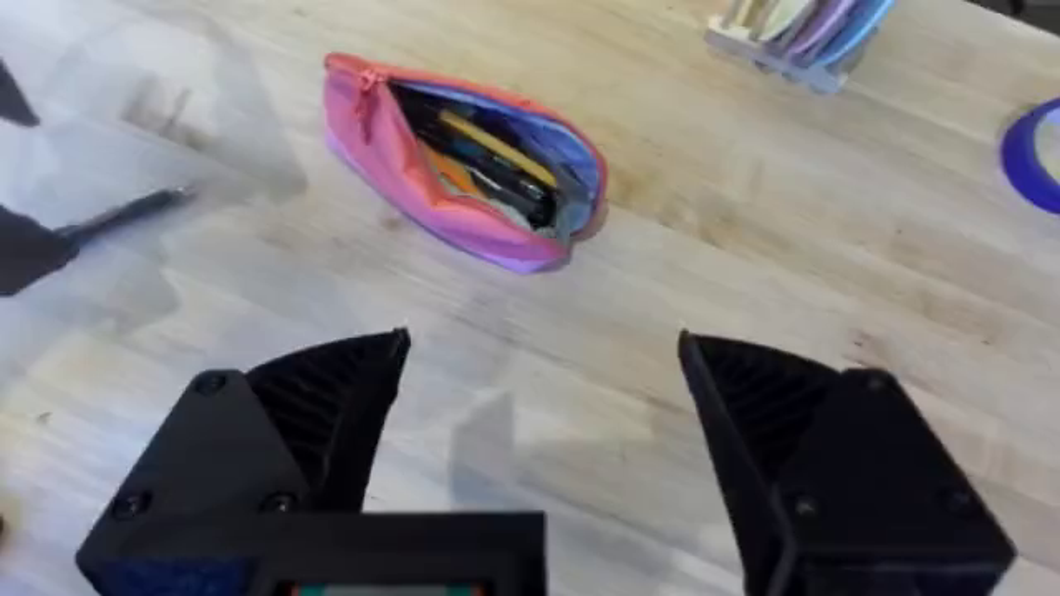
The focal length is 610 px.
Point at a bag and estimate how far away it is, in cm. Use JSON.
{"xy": [469, 154], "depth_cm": 46.0}
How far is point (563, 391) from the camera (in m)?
0.45
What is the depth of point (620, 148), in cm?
50.2
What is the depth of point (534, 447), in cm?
44.4
